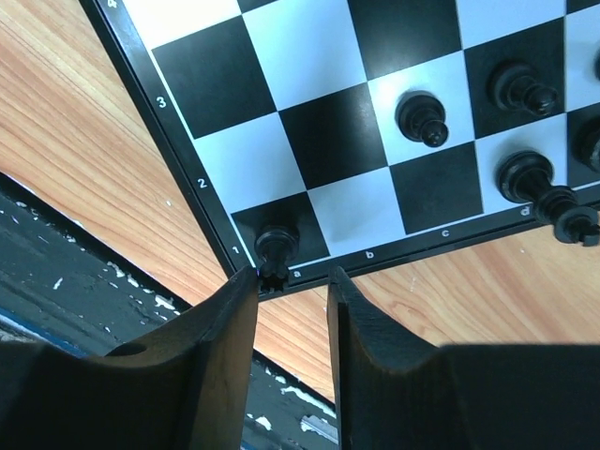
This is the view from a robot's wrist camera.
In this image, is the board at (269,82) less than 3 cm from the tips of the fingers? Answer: no
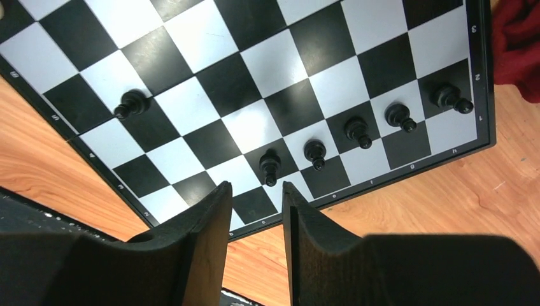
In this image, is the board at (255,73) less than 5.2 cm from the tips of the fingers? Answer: no
